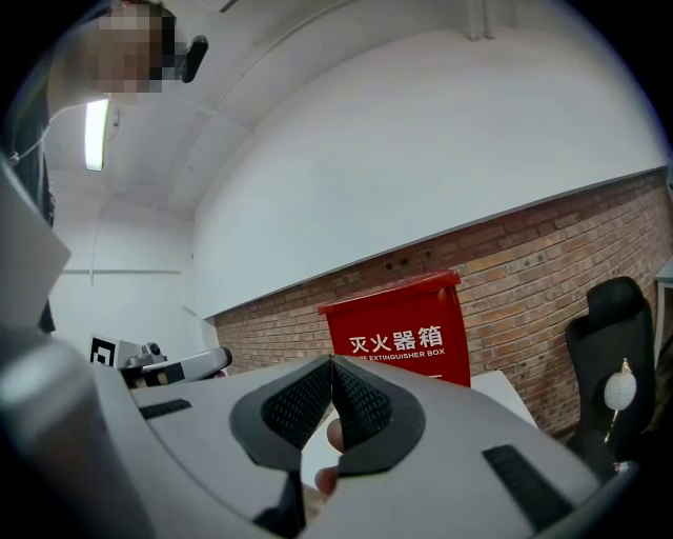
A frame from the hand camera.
**Which one's nearer, the red box near [405, 328] or the spot at pixel [439, 240]?**
the red box near [405, 328]

**Which one's nearer, the spot at pixel [220, 154] or the spot at pixel [251, 196]?**
the spot at pixel [251, 196]

**Which one's nearer, the spot at pixel [231, 203] or the spot at pixel [343, 317]?**
the spot at pixel [343, 317]

**please estimate depth for the spot at pixel [228, 270]
Answer in cm. A rough figure will do.**
127 cm

**Distance from the spot at pixel [228, 270] to the red box near [405, 328]? Answer in cm. A rough figure will do.**
147 cm

**What's the distance from my viewpoint to the spot at pixel [253, 142]? Answer in cm. A rough figure will do.**
118 cm

